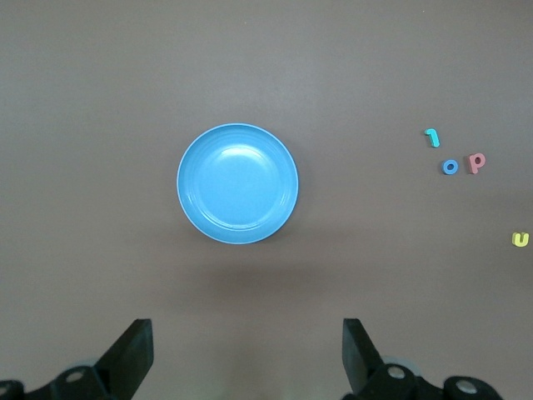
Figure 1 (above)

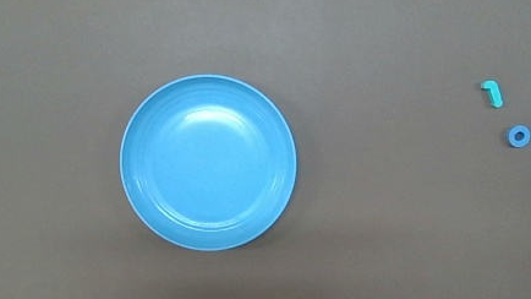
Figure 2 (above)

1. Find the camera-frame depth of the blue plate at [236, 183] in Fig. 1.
Around 0.543 meters.
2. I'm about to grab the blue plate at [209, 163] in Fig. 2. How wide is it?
Around 0.198 meters.
